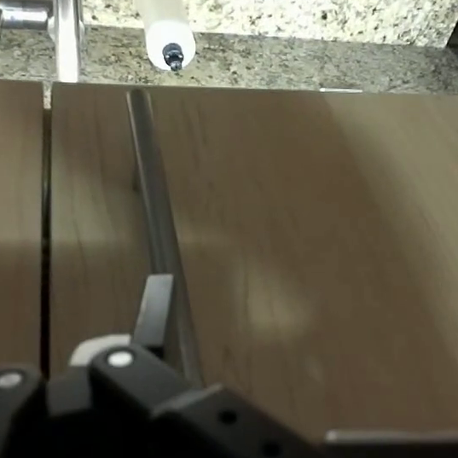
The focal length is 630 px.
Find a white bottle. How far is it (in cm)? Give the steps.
Location: (159, 2)
Opposite edges: (143, 24), (185, 13)
Size in pixels = sqrt((185 - 143)^2 + (24 - 13)^2) = 43 px
True size ≈ 5.7 cm
Depth = focal length * true size / size in pixels = 630 * 5.7 / 43 = 83.5 cm
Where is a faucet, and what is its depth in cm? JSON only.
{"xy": [26, 10], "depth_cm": 84.3}
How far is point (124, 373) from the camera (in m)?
0.111
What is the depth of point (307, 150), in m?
0.349
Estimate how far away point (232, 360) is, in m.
0.249
